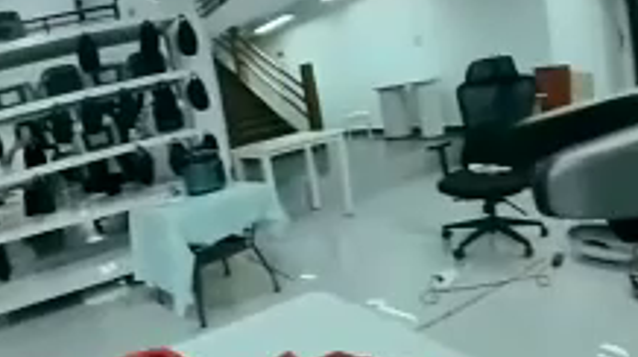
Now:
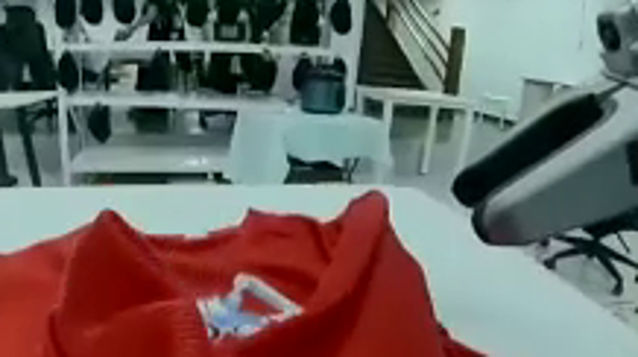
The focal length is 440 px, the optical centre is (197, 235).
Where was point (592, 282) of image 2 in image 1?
[503, 255]
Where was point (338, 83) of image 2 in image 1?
[214, 159]
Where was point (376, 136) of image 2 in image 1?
[265, 197]
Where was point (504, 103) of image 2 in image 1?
[366, 117]
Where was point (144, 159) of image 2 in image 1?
[53, 283]
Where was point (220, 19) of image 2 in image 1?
[86, 128]
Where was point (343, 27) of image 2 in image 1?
[203, 103]
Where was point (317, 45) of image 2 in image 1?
[183, 127]
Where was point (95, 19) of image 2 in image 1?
out of view
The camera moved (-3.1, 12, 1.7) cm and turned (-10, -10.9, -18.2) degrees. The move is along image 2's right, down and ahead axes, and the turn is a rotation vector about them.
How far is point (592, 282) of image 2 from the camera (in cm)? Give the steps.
Same point in image 1: (503, 255)
Lens distortion: too large to triangulate
Depth ≈ 192.9 cm
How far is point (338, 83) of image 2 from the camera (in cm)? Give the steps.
Same point in image 1: (214, 159)
Lens distortion: too large to triangulate
Depth ≈ 232.2 cm
